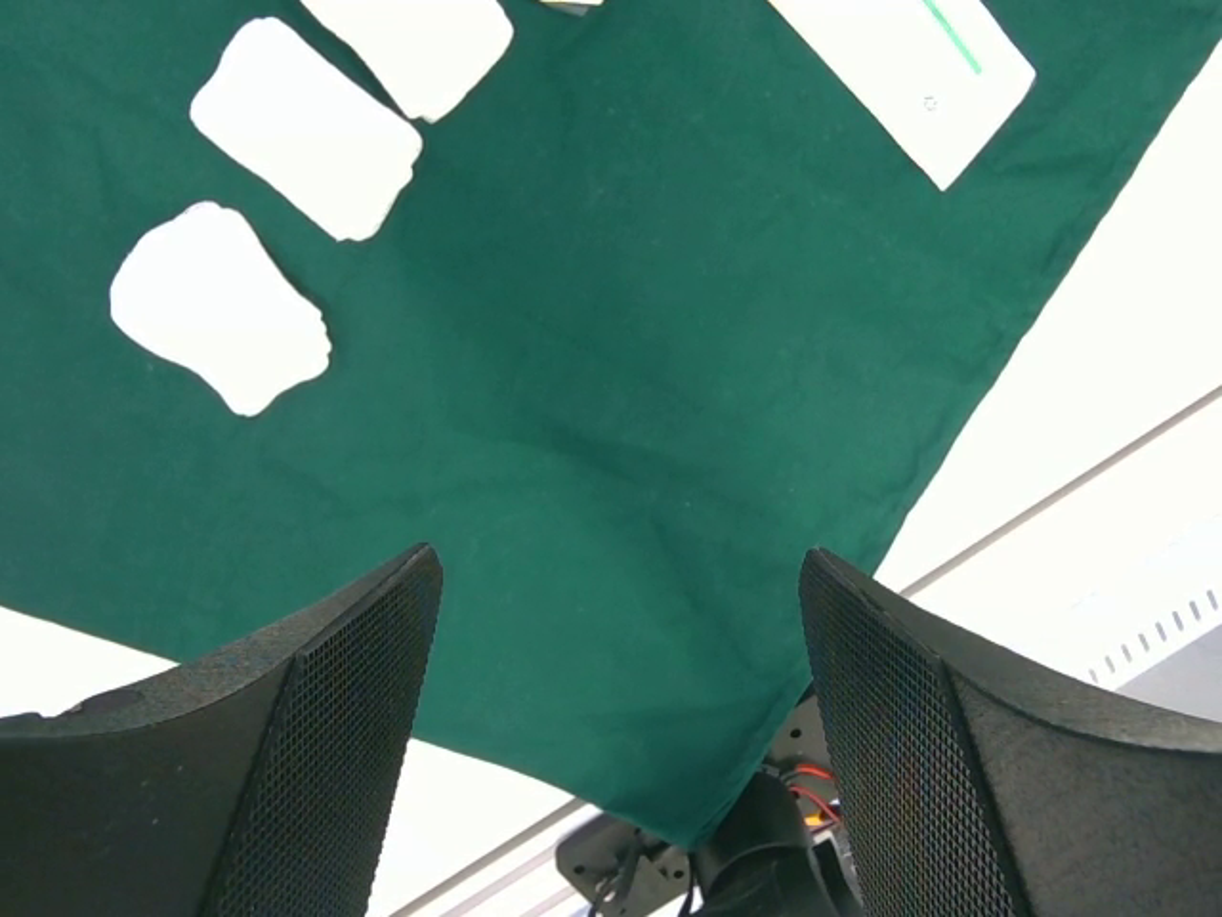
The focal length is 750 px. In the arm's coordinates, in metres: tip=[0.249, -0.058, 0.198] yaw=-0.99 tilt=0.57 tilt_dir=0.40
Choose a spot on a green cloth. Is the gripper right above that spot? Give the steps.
Green cloth: pixel (669, 333)
Spot straight below the gripper: (572, 384)
Gap right in the picture ≈ 0.043 m
Gap up in the picture ≈ 0.021 m
Picture right, in the arm's axes = (cos(yaw), sin(yaw)) = (cos(-0.99), sin(-0.99)) = (0.549, -0.836)
Picture up, in the arm's axes = (-sin(yaw), cos(yaw)) = (0.836, 0.549)
Move = gap right · picture right + gap up · picture up = 0.043 · (0.549, -0.836) + 0.021 · (0.836, 0.549) = (0.041, -0.024) m
New position = tip + move = (0.249, -0.058) + (0.041, -0.024) = (0.290, -0.082) m
Length of the move = √(0.041² + (-0.024)²) = 0.048 m
Lined up (within 0.02 m)? 0.048 ≥ 0.02, so no
